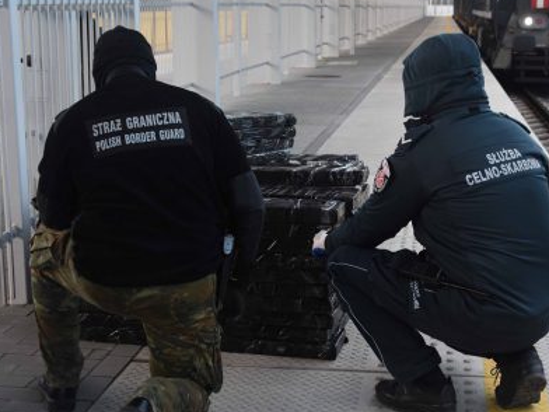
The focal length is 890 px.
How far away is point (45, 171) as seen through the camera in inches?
134

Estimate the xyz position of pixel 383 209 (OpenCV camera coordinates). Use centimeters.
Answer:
(43, 1, 352)

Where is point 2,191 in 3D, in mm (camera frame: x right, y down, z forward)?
(-1562, -86, 5186)

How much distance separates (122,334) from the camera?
4.56 m

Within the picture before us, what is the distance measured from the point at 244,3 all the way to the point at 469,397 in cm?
1411

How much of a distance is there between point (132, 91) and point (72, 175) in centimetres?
39

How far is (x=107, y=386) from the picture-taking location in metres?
4.08

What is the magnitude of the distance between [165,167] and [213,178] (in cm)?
22

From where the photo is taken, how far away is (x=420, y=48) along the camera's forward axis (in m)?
3.51

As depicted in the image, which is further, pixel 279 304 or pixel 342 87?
pixel 342 87

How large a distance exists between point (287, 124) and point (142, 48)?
2.20 metres

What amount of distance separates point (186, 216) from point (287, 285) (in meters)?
1.03

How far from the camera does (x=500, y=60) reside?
56.9 ft

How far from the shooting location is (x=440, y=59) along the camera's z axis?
3430 millimetres

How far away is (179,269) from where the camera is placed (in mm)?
3320

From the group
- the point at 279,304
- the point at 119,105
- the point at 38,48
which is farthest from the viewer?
the point at 38,48

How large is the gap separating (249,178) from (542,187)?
3.80 feet

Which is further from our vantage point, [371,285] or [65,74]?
[65,74]

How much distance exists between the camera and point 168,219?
10.8ft

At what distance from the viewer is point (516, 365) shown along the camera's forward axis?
3.64 m

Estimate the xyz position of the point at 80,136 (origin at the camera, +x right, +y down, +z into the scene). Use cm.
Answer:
(-71, -25, 328)

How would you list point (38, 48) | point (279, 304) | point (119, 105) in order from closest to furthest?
point (119, 105) → point (279, 304) → point (38, 48)
